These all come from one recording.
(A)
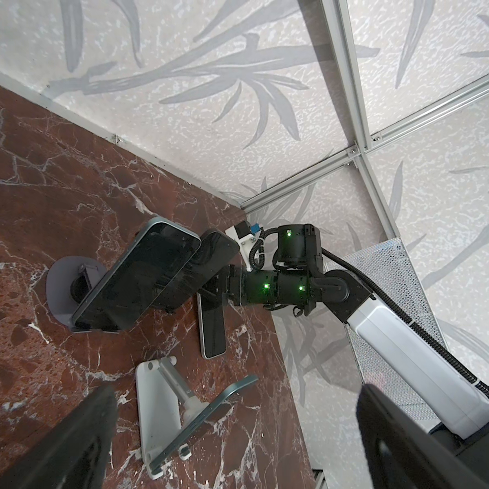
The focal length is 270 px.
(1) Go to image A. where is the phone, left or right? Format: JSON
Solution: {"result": "left"}
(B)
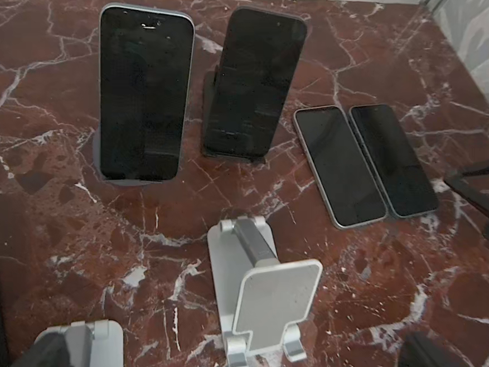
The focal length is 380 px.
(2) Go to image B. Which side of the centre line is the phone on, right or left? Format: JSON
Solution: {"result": "right"}
